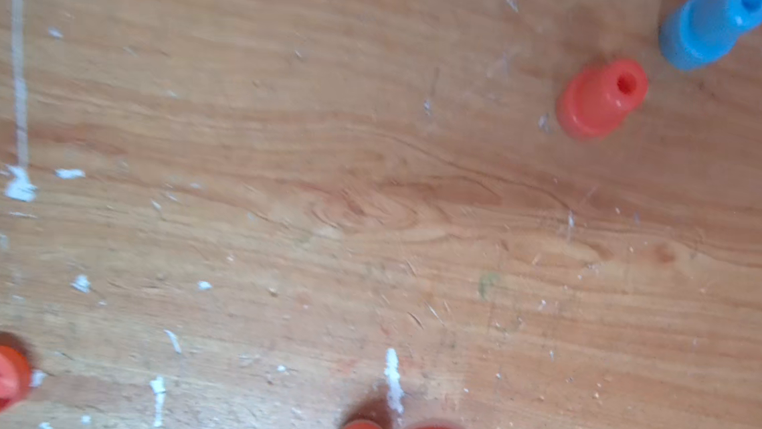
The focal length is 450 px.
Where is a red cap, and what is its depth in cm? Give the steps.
Pixel: (603, 94)
Endpoints: (566, 131), (637, 62)
Size in pixels = √((637 - 566)² + (131 - 62)²) = 99 px
Actual size ≈ 3.6 cm
Depth = focal length × actual size / size in pixels = 450 × 3.6 / 99 = 16.4 cm
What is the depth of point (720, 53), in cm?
18.4
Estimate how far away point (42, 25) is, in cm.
18.2
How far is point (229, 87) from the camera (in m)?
0.189
